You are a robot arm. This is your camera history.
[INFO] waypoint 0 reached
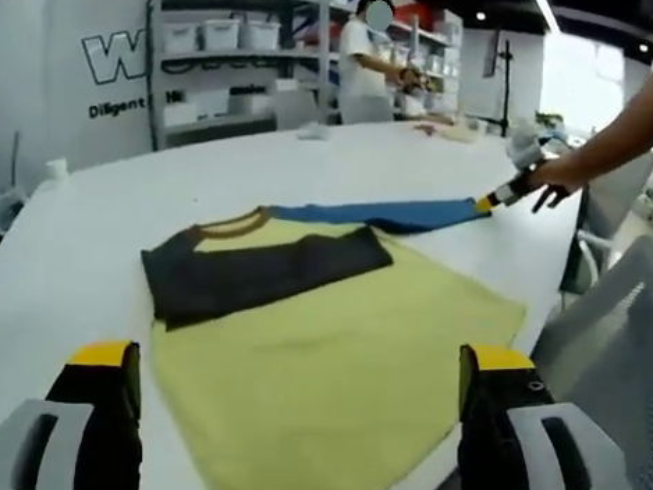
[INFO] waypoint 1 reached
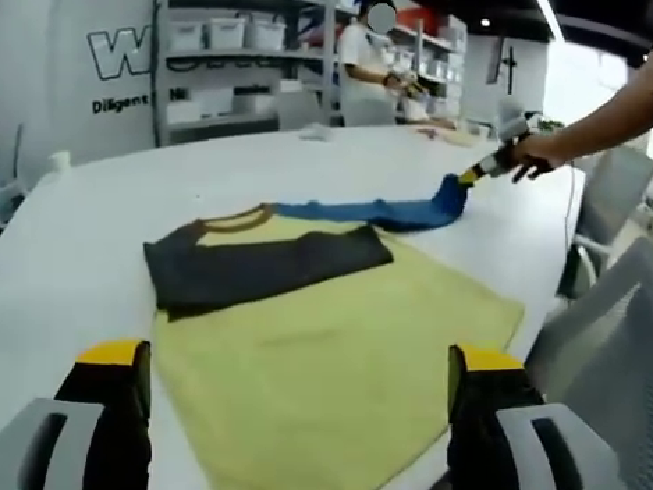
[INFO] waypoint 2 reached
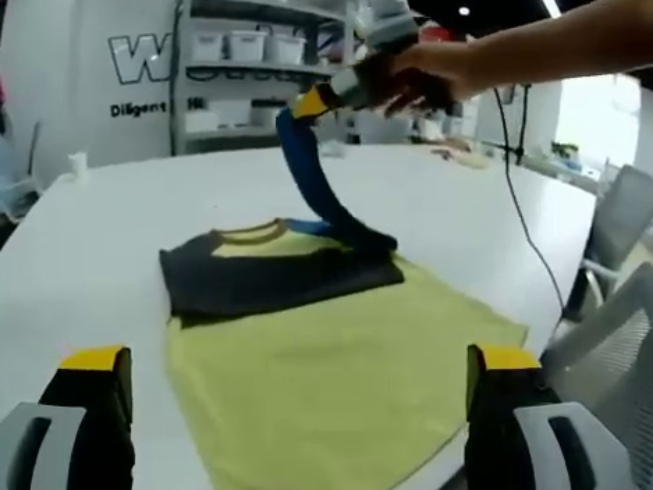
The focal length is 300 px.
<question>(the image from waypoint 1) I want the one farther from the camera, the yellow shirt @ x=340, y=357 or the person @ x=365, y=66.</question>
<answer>The person is further away.</answer>
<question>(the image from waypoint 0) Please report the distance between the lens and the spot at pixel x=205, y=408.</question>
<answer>Approximately 19.7 cm.</answer>
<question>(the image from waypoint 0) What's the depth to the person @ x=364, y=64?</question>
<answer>It's about 146.6 cm away.</answer>
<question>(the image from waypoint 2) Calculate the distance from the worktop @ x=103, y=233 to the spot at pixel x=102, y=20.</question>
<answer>Close to 255.3 cm.</answer>
